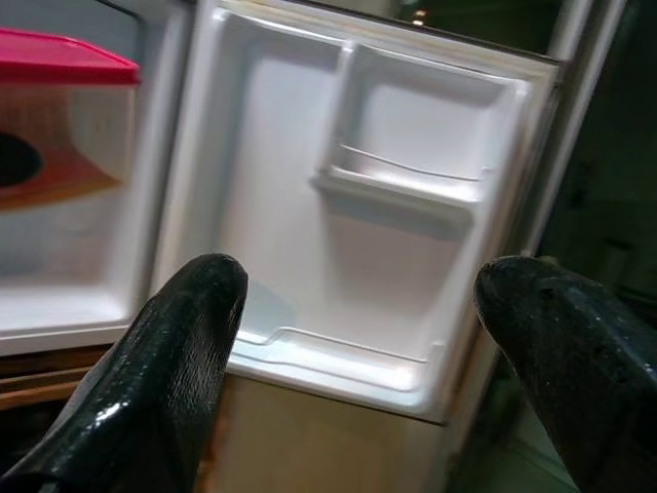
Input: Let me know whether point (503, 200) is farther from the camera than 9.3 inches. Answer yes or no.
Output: yes
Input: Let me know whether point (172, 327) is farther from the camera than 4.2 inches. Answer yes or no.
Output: no
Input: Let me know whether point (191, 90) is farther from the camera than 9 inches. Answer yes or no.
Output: yes
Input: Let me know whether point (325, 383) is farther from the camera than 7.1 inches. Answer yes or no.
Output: yes
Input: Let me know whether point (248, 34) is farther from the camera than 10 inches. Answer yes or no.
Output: yes
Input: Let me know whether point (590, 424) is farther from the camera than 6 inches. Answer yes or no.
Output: no
